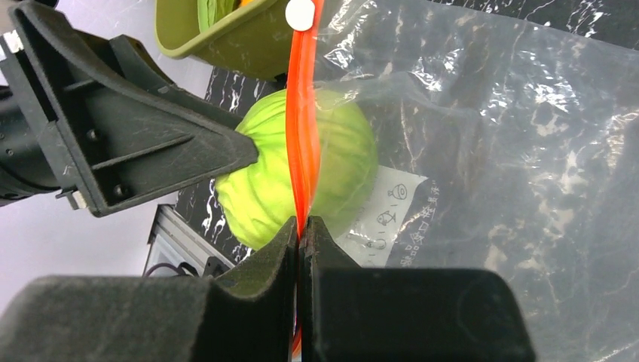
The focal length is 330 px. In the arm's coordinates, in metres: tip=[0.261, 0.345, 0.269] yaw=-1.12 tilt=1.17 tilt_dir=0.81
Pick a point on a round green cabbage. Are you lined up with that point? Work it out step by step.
Round green cabbage: pixel (254, 188)
Where the gripper would land if lowered straight down: (459, 229)
Offset right in the picture ≈ -0.031 m
Offset up in the picture ≈ 0.018 m
Picture right, in the arm's axes = (cos(yaw), sin(yaw)) = (cos(-1.12), sin(-1.12)) = (0.436, -0.900)
Picture up, in the arm's axes = (-sin(yaw), cos(yaw)) = (0.900, 0.436)
Move = offset right × picture right + offset up × picture up = -0.031 × (0.436, -0.900) + 0.018 × (0.900, 0.436) = (0.003, 0.036) m
New position = tip + move = (0.261, 0.345) + (0.003, 0.036) = (0.264, 0.381) m
Length of the move = √(0.003² + 0.036²) = 0.036 m
Lined up (within 0.02 m)? 0.036 ≥ 0.02, so no
